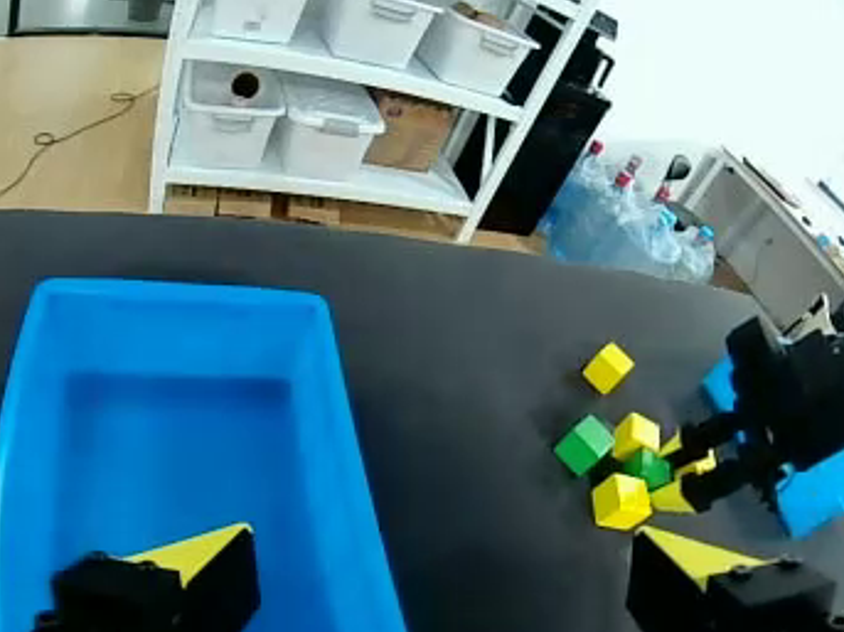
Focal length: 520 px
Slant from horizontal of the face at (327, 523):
83°
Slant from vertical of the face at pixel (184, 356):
4°
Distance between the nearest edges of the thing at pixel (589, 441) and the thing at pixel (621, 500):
1.6 centimetres
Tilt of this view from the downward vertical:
51°
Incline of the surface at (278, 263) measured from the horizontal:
0°
